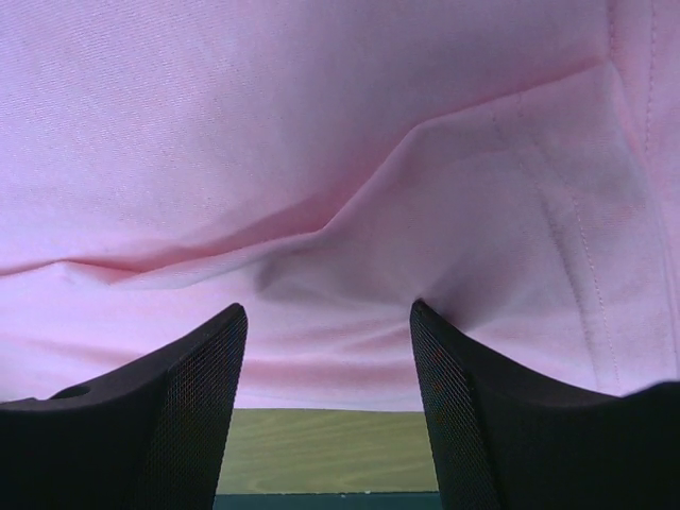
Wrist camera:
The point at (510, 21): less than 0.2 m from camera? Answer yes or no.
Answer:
yes
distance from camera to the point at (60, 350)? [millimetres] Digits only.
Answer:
234
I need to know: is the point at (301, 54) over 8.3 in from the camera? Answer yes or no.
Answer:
no
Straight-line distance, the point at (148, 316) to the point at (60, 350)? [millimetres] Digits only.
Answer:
87
